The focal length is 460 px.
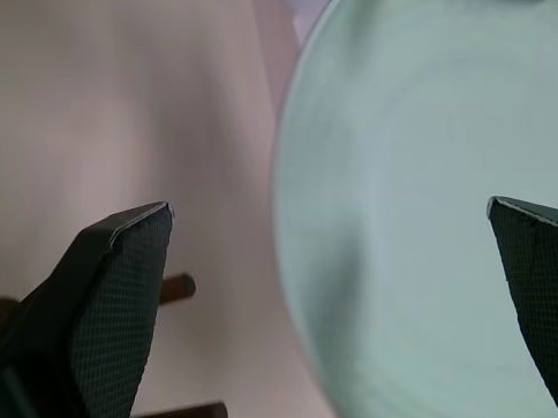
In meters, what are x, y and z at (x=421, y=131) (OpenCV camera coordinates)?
(0.047, -0.026, 0.150)

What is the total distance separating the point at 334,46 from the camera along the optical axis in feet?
0.449

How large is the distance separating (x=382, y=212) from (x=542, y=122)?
0.258 ft

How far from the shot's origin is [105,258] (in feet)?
0.229

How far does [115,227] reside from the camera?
7.7 centimetres

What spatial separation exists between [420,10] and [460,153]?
1.98 inches

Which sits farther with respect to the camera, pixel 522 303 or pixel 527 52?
pixel 527 52

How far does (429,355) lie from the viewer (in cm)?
13.9

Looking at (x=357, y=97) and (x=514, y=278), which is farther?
(x=357, y=97)

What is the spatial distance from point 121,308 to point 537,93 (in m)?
0.164

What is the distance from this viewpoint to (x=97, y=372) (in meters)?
0.066

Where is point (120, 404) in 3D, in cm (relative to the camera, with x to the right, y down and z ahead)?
(-2.5, 3.1, 7.4)

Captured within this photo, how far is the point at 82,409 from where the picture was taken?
6.3 cm

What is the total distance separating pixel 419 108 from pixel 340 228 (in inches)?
2.04

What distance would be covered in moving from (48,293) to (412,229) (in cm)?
10.7

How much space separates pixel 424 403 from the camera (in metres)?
0.136

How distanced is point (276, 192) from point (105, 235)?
54mm

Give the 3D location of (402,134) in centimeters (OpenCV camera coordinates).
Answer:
(4.1, -2.5, 14.8)

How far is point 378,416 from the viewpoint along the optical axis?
0.431 ft

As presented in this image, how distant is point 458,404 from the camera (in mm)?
138

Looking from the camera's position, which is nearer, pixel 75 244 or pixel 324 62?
pixel 75 244
